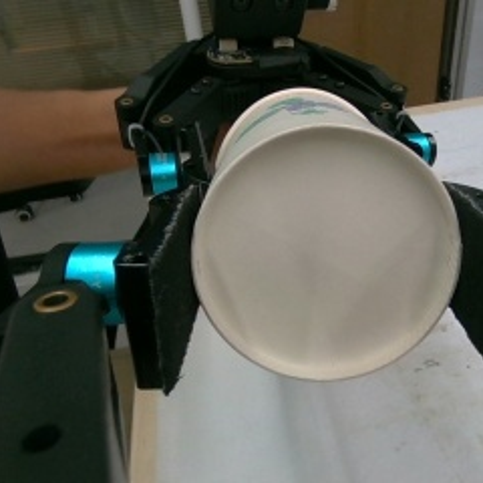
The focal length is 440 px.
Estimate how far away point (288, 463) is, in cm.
21.7
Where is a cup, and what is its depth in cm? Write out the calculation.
Position in the image: (323, 250)
Opposite edges: (238, 351), (397, 141)
Span in the image = sqrt((397 - 238)^2 + (351 - 141)^2) = 263 px
Real span ≈ 5.3 cm
Depth = focal length * real span / span in the image = 440 * 5.3 / 263 = 8.9 cm
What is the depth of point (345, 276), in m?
0.087
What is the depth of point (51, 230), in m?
1.699
